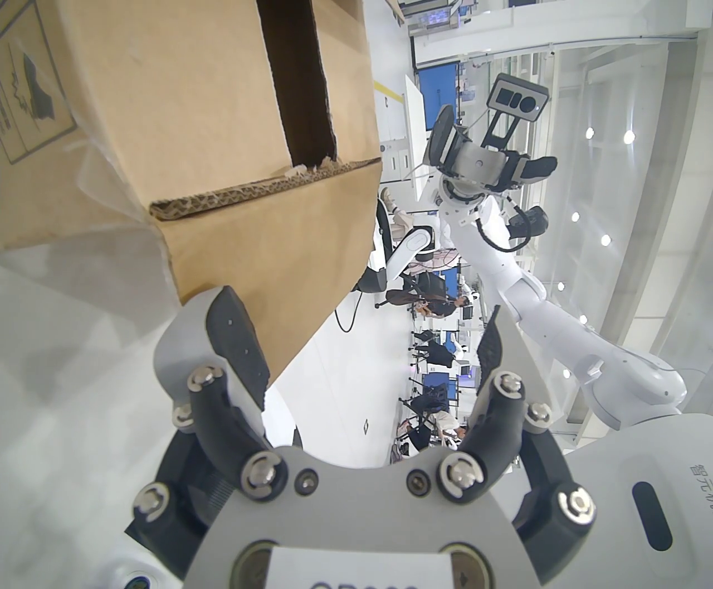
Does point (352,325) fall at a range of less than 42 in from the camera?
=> no
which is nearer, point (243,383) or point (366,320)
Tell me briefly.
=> Point (243,383) is nearer the lens.
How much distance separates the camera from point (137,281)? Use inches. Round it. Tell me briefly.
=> 8 in or so.
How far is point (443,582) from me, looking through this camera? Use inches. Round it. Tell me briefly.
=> It's 2 in away.
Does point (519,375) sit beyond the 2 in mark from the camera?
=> yes
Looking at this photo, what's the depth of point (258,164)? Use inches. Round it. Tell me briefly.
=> I'd say 5 in.
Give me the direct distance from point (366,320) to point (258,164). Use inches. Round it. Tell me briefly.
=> I'd say 114 in.
